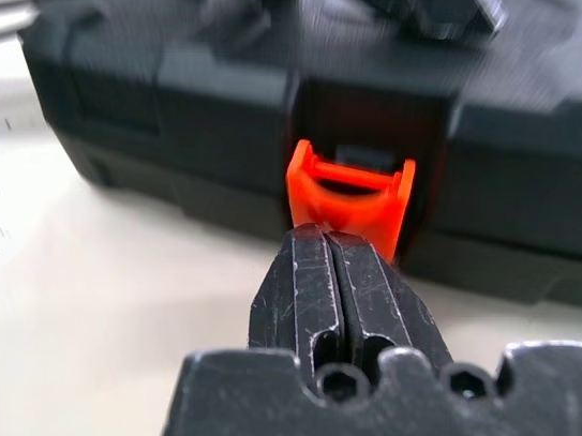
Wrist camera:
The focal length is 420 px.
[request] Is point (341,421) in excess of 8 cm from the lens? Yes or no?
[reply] no
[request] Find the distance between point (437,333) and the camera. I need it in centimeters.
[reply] 6.2 cm
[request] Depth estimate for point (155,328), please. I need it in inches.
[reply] 4.8 in
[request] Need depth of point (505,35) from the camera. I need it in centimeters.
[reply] 12.1 cm
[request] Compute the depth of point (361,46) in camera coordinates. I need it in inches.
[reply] 4.6 in
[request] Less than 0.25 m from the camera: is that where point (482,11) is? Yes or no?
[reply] yes
